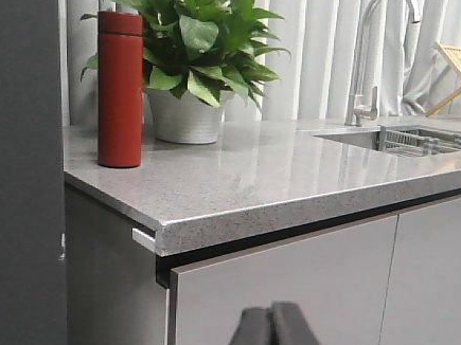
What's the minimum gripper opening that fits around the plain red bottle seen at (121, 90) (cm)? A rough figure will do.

Around 7 cm across.

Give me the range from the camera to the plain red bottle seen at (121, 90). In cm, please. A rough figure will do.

The depth is 82 cm.

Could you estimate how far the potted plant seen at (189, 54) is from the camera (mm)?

It's 1001 mm away.

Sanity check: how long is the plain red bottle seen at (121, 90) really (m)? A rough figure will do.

close to 0.24 m

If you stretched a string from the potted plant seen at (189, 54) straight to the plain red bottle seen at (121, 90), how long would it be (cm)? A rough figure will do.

22 cm

